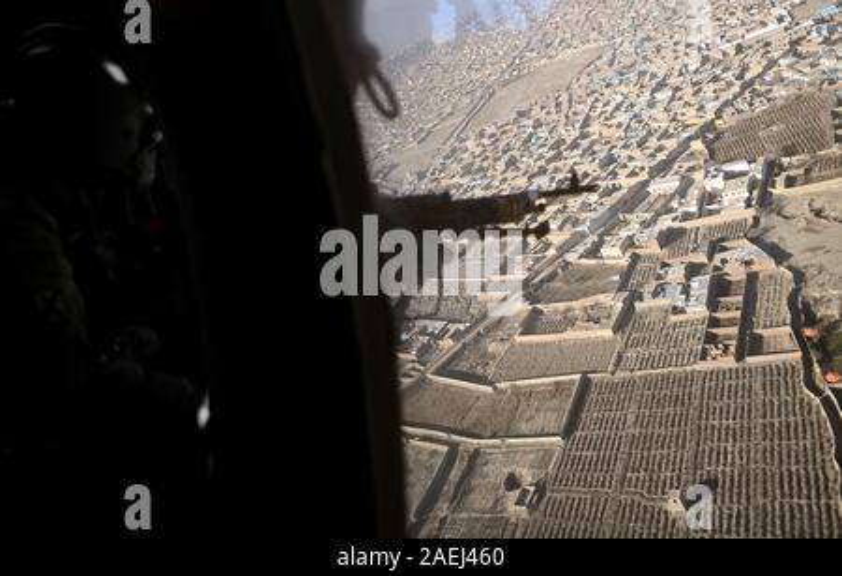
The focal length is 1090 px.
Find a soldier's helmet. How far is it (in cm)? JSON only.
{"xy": [77, 107], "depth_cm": 184.3}
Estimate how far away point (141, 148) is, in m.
1.845
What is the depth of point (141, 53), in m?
1.848
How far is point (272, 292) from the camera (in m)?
1.832
